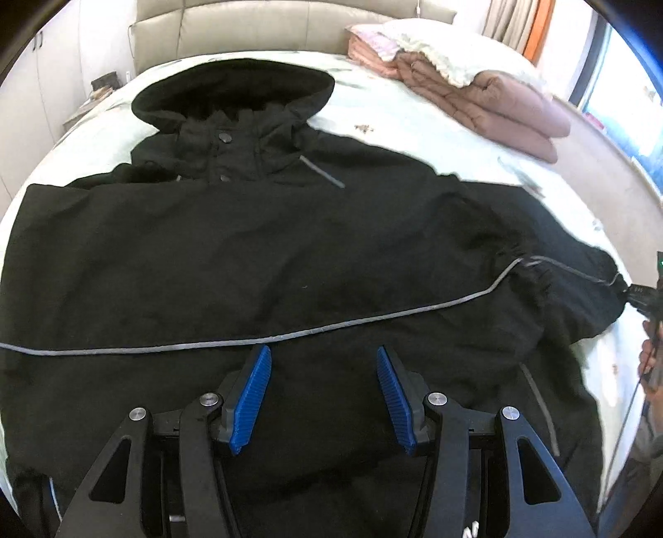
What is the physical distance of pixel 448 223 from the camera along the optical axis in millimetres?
186

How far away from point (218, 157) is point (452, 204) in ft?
0.698

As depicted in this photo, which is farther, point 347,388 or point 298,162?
point 298,162

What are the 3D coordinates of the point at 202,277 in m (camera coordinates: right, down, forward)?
(-0.065, -0.002, 0.125)

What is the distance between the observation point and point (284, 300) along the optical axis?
0.127 meters

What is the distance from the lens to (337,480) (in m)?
0.090

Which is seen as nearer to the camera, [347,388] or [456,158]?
[347,388]

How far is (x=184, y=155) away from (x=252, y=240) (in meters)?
0.137

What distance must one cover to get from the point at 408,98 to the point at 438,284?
0.714 meters

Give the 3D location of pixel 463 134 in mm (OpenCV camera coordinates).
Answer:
(337, -360, 483)

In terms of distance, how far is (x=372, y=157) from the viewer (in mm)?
237

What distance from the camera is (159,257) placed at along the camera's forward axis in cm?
12.7

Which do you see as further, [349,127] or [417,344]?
[349,127]

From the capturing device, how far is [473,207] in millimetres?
195

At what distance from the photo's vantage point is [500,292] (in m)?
0.152

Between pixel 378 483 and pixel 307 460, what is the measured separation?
0.119 feet

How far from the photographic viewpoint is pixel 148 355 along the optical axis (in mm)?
102

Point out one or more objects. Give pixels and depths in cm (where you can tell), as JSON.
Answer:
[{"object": "large black hooded jacket", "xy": [265, 248], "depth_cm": 14.3}, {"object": "headboard", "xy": [269, 29]}, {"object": "window", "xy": [622, 103]}]
